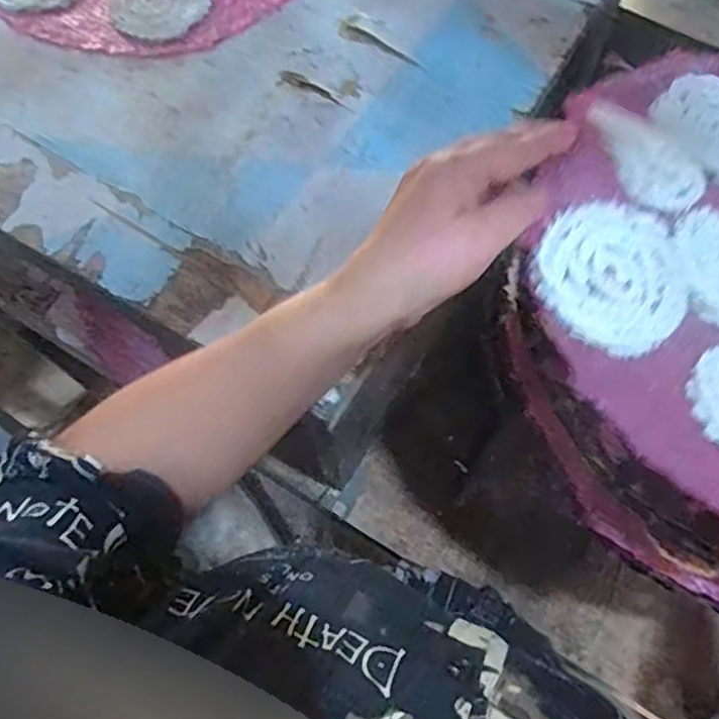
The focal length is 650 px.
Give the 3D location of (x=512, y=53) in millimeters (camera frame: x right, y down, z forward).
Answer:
(127, -254, 536)

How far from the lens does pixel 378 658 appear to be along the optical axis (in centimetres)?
30.1

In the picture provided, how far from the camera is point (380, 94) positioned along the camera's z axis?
0.531 m

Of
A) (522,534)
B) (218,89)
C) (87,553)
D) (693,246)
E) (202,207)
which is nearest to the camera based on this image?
(87,553)

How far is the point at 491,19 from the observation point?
21.68 inches

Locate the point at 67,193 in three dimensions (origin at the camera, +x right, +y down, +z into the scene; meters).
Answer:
(-0.215, -0.123, 0.495)

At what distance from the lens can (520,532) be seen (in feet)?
2.036

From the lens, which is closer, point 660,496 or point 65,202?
point 660,496

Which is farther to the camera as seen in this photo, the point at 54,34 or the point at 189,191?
the point at 54,34

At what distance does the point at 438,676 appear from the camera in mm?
303

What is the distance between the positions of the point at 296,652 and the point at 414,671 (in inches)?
2.22

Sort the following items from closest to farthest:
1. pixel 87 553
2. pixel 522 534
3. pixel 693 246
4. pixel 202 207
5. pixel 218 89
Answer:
pixel 87 553, pixel 693 246, pixel 202 207, pixel 218 89, pixel 522 534

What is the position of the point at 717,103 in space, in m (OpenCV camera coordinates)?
(0.236, -0.169, 0.420)

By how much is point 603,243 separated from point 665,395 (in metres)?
0.081

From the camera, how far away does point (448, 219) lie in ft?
0.977

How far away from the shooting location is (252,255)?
477 millimetres

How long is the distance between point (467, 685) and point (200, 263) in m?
0.320

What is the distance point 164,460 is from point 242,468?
39 millimetres

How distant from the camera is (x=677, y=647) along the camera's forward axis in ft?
1.928

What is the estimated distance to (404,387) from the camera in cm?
65.9

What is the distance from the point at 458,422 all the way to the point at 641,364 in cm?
35.2

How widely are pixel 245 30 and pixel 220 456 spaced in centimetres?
39.6

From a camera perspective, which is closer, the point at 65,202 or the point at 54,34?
the point at 65,202
